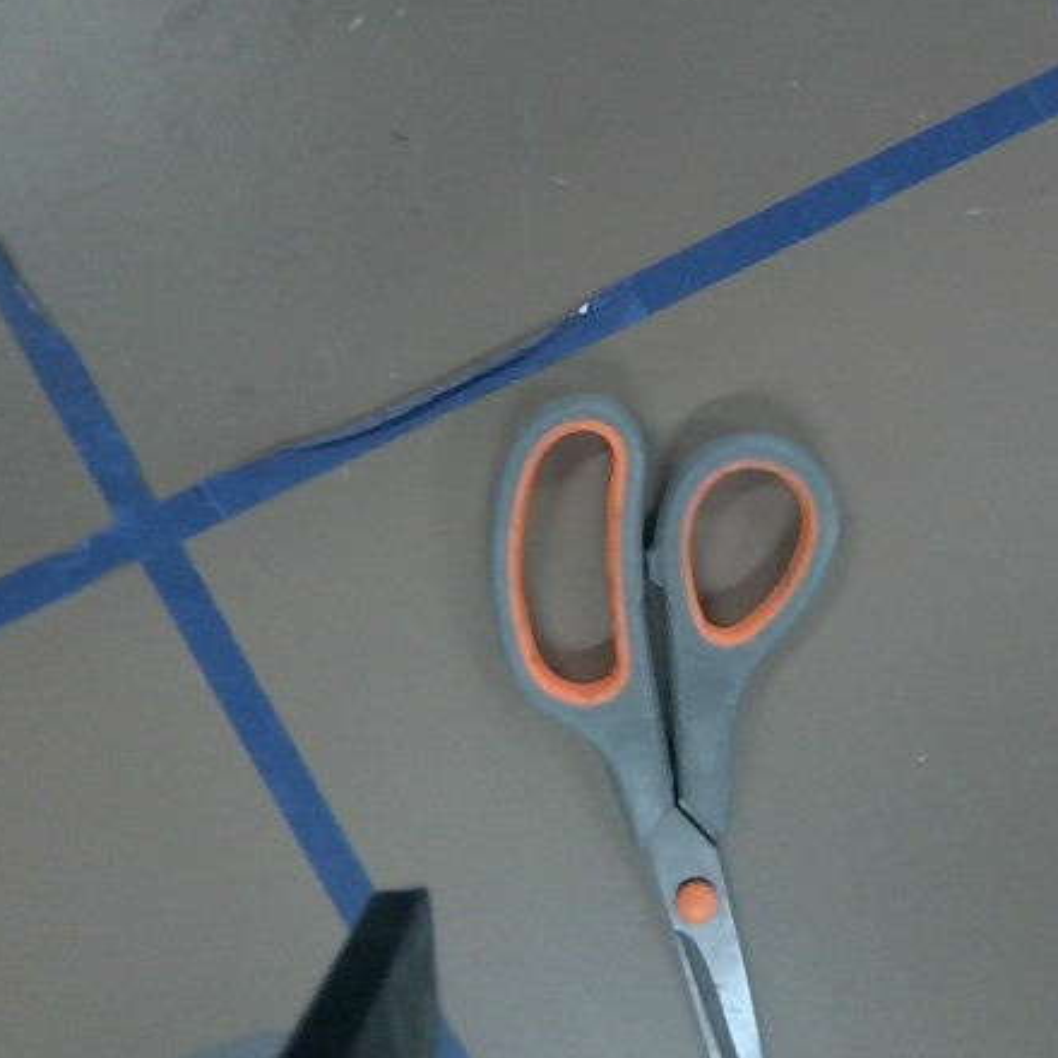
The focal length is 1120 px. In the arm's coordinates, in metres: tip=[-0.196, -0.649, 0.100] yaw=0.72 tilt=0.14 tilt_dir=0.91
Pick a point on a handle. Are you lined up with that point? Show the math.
Handle: at (611, 705)
Where the gripper would land: (683, 730)
Offset right in the picture ≈ -0.016 m
Offset up in the picture ≈ 0.006 m
Picture right, in the arm's axes = (cos(yaw), sin(yaw)) = (cos(0.72), sin(0.72)) = (0.752, 0.659)
Picture up, in the arm's axes = (-sin(yaw), cos(yaw)) = (-0.659, 0.752)
Move = offset right × picture right + offset up × picture up = -0.016 × (0.752, 0.659) + 0.006 × (-0.659, 0.752) = (-0.016, -0.006) m
Goal = tip + move = (-0.196, -0.649) + (-0.016, -0.006) = (-0.212, -0.655) m
Distance to move = √((-0.016)² + (-0.006)²) = 0.017 m
Lined up (within 0.02 m)? 0.017 < 0.02, so yes
